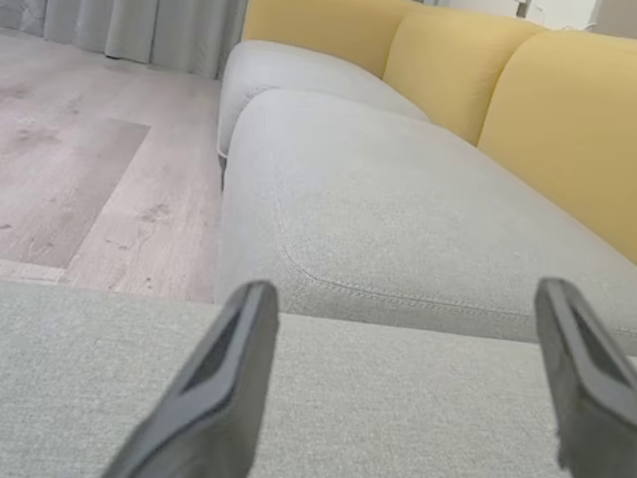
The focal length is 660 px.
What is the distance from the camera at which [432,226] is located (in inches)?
29.88

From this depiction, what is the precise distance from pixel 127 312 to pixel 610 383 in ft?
1.234

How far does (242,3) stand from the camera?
3.507 meters

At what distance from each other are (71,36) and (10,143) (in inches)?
73.44

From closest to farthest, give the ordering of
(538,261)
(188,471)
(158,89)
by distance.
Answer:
1. (188,471)
2. (538,261)
3. (158,89)

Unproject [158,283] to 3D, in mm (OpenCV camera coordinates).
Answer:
(-296, 83, 1272)

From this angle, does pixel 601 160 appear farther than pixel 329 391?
Yes

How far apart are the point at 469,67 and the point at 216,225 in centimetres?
83.1

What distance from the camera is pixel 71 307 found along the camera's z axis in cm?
40.9

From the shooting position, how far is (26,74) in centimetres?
264.5

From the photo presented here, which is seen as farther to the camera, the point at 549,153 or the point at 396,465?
the point at 549,153

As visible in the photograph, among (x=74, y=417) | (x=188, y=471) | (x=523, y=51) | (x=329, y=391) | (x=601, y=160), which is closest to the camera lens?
(x=188, y=471)

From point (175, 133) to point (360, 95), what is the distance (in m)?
0.840

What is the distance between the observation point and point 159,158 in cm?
202.4

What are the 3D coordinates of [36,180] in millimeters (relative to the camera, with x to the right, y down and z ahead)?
(-654, -137, 1621)

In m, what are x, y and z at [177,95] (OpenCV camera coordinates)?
(-0.610, -0.628, 2.976)

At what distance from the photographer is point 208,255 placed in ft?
4.734

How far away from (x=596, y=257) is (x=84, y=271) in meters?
0.893

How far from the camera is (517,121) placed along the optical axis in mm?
1509

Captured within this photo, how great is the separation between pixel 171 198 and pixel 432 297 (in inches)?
46.38

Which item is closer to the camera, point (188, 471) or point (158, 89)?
point (188, 471)

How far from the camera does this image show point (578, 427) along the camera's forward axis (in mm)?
79

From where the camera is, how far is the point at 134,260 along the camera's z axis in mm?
1339
